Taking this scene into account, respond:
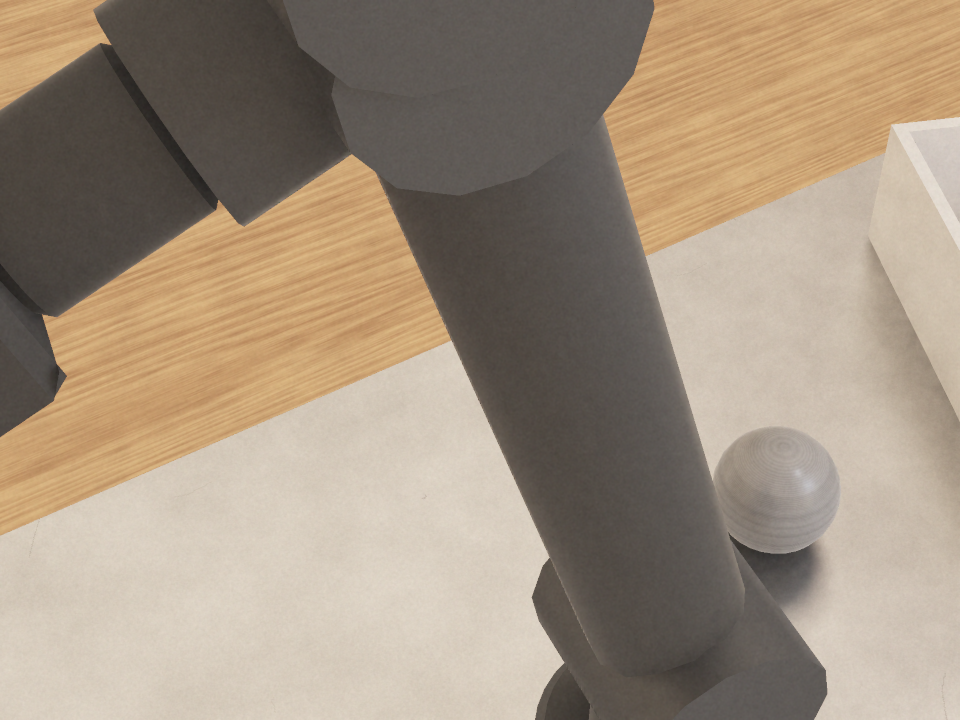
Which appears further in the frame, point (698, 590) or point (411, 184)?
point (698, 590)

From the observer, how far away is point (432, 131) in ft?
1.365

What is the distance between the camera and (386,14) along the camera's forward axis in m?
0.385

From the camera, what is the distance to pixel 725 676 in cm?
64.1

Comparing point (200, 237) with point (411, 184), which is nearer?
point (411, 184)

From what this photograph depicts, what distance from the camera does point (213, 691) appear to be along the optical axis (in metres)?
0.789

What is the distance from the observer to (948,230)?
888 mm

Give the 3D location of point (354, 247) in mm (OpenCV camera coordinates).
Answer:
(-159, -142, 2361)

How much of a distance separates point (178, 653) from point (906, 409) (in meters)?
0.368

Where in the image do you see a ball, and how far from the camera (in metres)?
(777, 489), 0.805 metres

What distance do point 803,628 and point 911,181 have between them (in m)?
0.245

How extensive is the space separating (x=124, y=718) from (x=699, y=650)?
265mm

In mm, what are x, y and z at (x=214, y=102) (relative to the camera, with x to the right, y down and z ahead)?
(-58, -56, 407)

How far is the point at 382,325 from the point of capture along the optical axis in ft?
7.422

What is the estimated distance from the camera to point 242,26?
1.330 ft

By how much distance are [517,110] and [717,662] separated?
0.930ft

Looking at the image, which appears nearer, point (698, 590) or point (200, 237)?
point (698, 590)

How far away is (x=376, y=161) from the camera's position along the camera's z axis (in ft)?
1.360
